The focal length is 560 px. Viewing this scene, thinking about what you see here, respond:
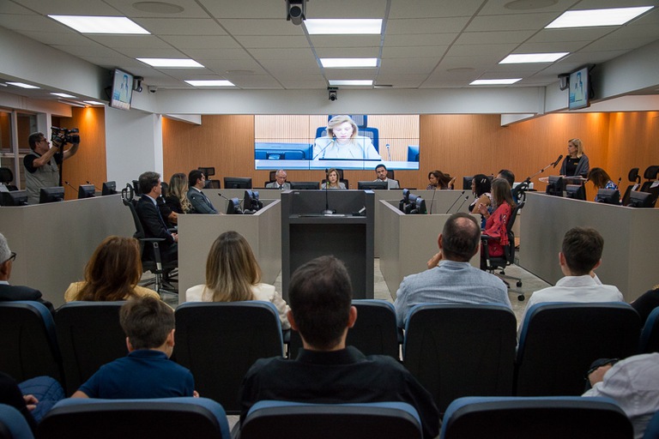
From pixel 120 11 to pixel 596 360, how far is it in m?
4.43

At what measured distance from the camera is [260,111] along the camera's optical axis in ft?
33.1

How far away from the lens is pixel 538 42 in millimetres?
5914

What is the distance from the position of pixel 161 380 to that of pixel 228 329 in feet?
2.16

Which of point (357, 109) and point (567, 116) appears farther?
point (567, 116)

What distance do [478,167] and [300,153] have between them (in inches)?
165

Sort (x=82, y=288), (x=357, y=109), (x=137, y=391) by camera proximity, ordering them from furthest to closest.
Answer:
(x=357, y=109), (x=82, y=288), (x=137, y=391)

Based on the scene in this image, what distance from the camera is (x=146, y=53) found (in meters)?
6.62

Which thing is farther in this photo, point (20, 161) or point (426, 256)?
point (20, 161)

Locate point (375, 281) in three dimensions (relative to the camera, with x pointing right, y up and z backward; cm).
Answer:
(55, -74, -664)

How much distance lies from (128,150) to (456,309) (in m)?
8.54

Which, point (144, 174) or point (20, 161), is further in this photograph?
point (20, 161)

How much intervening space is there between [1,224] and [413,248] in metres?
3.43

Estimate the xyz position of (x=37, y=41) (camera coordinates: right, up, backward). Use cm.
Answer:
(-314, 191, -601)

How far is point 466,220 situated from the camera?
267cm

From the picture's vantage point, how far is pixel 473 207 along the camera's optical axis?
6.47m

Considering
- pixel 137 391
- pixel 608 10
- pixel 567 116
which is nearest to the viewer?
pixel 137 391

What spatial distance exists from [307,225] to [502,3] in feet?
8.82

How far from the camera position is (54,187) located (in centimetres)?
552

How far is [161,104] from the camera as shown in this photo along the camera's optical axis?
991 cm

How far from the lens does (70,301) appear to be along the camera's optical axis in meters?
2.61

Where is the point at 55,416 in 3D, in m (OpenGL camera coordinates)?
(-0.59, -0.42, -1.20)

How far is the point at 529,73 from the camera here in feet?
26.6
